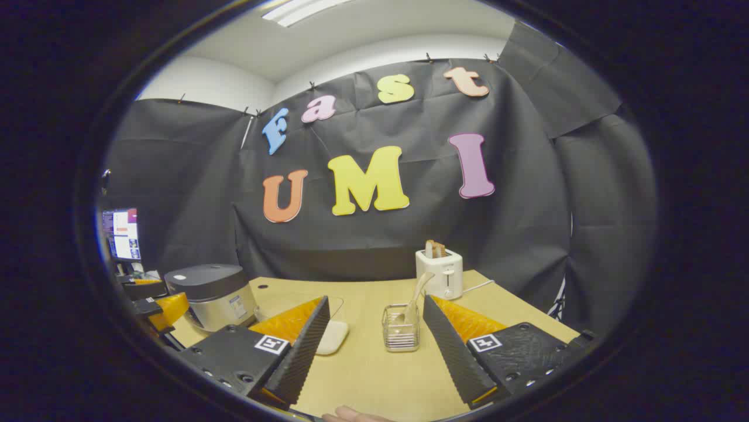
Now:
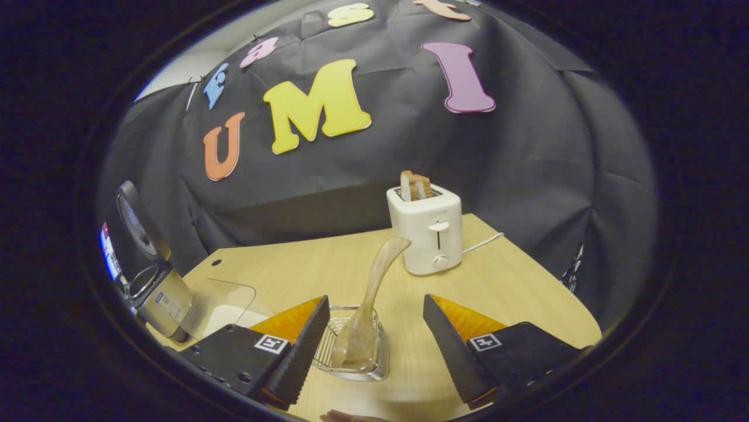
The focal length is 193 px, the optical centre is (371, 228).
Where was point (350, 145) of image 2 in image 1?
[393, 218]
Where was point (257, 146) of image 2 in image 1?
[318, 204]
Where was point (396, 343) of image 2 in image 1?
[421, 335]
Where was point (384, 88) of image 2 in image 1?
[419, 176]
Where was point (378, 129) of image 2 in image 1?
[414, 209]
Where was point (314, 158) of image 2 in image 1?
[365, 223]
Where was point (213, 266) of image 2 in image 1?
[260, 289]
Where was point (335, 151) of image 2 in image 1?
[382, 221]
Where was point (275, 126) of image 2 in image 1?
[337, 193]
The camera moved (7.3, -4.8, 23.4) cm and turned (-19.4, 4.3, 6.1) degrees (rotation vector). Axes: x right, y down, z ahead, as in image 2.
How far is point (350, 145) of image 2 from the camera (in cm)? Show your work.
In image 1: (393, 218)
Lens distortion: too large to triangulate
Estimated depth ≈ 51.0 cm
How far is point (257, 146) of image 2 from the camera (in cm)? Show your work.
In image 1: (318, 204)
Lens distortion: too large to triangulate
Estimated depth ≈ 55.3 cm
